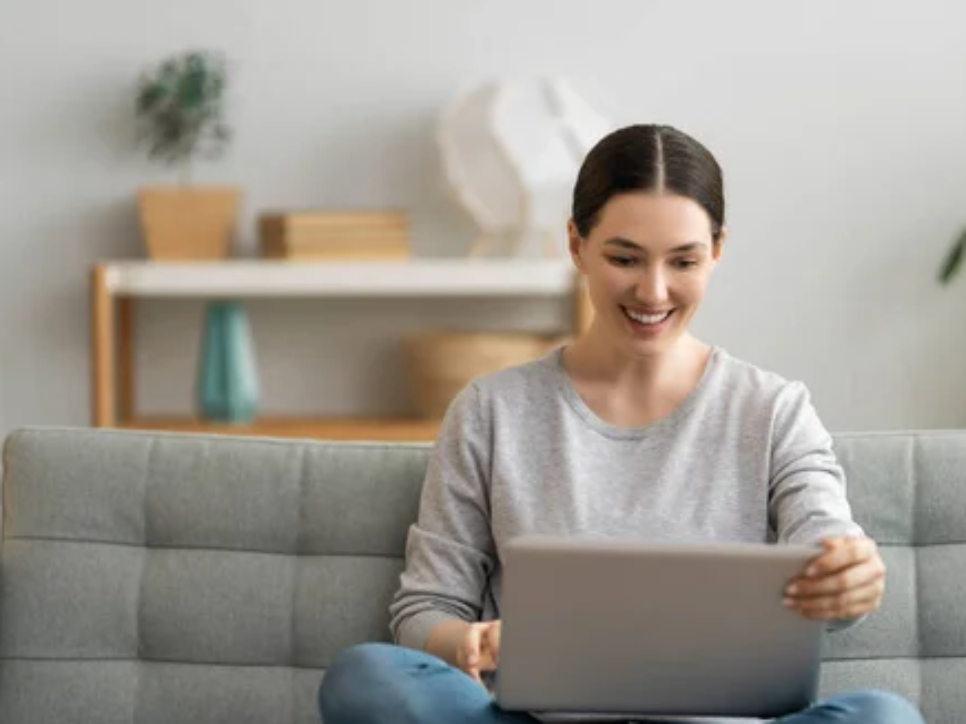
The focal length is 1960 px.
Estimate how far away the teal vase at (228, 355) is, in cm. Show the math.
Edges: (229, 301), (229, 423)
True size ≈ 25.3 cm
Apparent size = 423 − 301 = 122 px
Depth = focal length × true size / apparent size = 1960 × 25.3 / 122 = 406.5 cm
